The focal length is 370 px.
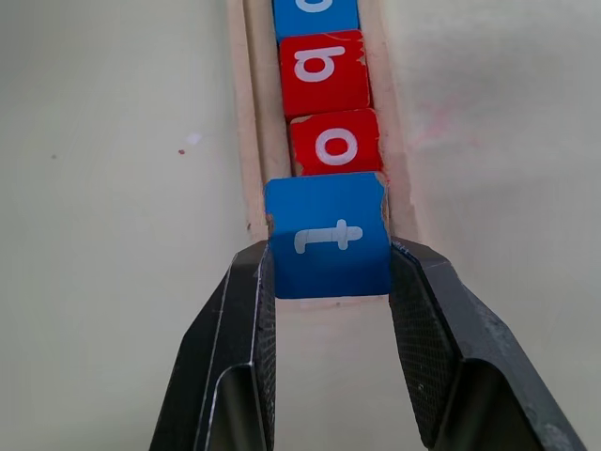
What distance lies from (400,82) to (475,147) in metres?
0.036

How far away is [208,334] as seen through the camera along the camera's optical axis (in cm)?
6.4

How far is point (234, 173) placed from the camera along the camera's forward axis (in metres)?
0.136

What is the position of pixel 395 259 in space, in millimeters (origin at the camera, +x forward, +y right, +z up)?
(86, 23, -8)

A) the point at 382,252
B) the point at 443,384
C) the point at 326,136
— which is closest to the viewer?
the point at 443,384

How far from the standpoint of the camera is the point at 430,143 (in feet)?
0.428

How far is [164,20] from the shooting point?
148 mm

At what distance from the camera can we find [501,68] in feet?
0.436

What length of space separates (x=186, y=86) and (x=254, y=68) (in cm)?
2.8

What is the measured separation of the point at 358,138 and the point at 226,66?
6.1 centimetres

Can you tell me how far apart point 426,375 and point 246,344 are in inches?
1.32

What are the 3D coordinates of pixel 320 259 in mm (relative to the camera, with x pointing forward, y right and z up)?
(90, 6, -8)

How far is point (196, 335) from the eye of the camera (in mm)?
64

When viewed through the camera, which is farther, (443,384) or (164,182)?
(164,182)

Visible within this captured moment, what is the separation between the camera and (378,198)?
93 millimetres

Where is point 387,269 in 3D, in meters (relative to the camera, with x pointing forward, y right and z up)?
(0.089, 0.022, -0.011)

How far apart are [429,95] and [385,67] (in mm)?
19

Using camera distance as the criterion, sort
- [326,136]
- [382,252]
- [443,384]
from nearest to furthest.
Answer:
[443,384], [382,252], [326,136]

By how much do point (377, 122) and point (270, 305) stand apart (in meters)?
0.077

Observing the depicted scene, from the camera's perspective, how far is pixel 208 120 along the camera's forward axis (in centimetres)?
14.0

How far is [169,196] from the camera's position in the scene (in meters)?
0.137

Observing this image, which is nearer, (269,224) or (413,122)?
(269,224)

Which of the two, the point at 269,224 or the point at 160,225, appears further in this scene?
the point at 160,225
